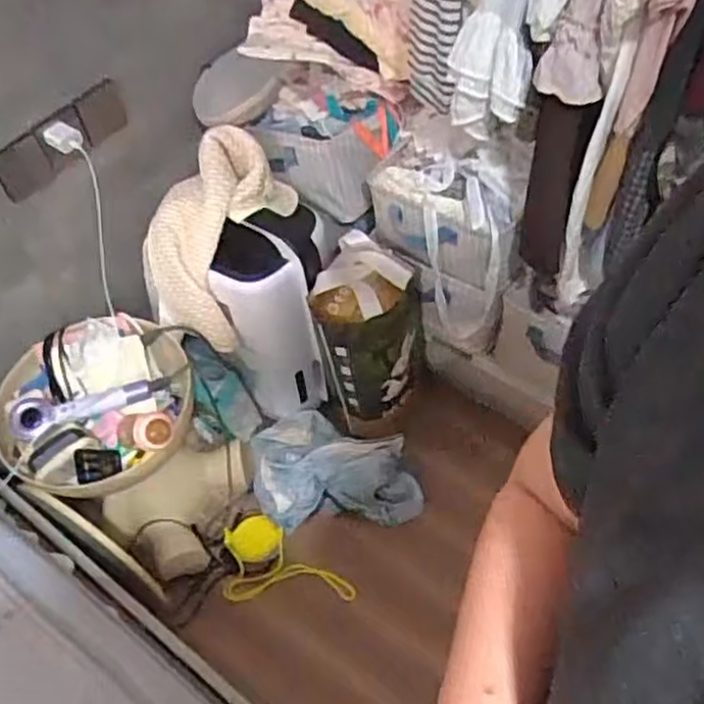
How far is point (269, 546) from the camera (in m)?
1.502
